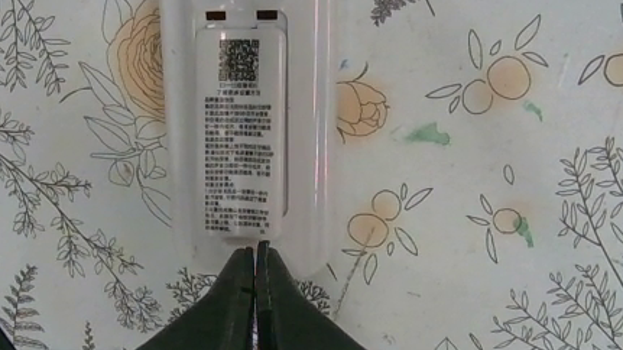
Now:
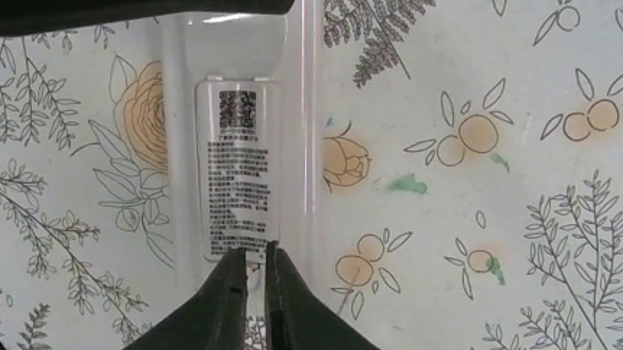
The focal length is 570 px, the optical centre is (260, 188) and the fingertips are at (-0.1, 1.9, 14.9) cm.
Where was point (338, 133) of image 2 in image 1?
[353, 77]
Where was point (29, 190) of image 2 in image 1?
[15, 140]
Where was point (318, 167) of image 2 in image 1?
[330, 120]
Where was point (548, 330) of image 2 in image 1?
[579, 298]
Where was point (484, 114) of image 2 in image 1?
[516, 56]
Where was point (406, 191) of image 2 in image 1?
[427, 142]
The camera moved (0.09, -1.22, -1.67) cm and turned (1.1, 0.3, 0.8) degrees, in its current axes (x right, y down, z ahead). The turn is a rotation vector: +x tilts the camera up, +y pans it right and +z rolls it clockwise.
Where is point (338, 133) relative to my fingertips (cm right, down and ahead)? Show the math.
Match in image 1: (353, 77)
Lens distortion: small
With the camera's turn undone = (353, 77) rotated by (-1.1, -0.3, -0.8) degrees = (348, 87)
Parallax in y = 87 - 133 = -46 px
Pixels from centre = 87 - 188 = -101 px
Depth = (focal length * move down - pixels from centre * move ahead) / parallax = (570 * (-1.22) - (-101) * (-1.67)) / (-46) = (-695.4 - 168.67) / (-46) = -864.07 / (-46) = 18.8 cm
Right of the camera = (x - centre x) * depth / focal length = (338 - 260) * 18.8 / 570 = 2.6 cm
Down from the camera = (y - centre y) * depth / focal length = (133 - 188) * 18.8 / 570 = -1.8 cm
From the fingertips = (right, down, depth) - fingertips = (2.6, -1.8, 18.8) - (-0.1, 1.9, 14.9) = (2.7, -3.7, 3.9) cm
Between the fingers? no
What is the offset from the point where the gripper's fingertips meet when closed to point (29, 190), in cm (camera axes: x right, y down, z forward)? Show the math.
Match in image 1: (15, 140)
Lens distortion: small
With the camera's turn undone = (15, 140) rotated by (-1.1, -0.3, -0.8) degrees = (11, 154)
Parallax in y = 154 - 190 = -36 px
Pixels from centre = 154 - 188 = -34 px
Depth = (focal length * move down - pixels from centre * move ahead) / parallax = (570 * (-1.22) - (-34) * (-1.67)) / (-36) = (-695.4 - 56.78) / (-36) = -752.18 / (-36) = 20.9 cm
Right of the camera = (x - centre x) * depth / focal length = (29 - 260) * 20.9 / 570 = -8.5 cm
Down from the camera = (y - centre y) * depth / focal length = (190 - 188) * 20.9 / 570 = 0.1 cm
From the fingertips = (right, down, depth) - fingertips = (-8.5, 0.1, 20.9) - (-0.1, 1.9, 14.9) = (-8.4, -1.8, 6.0) cm
Between the fingers? no
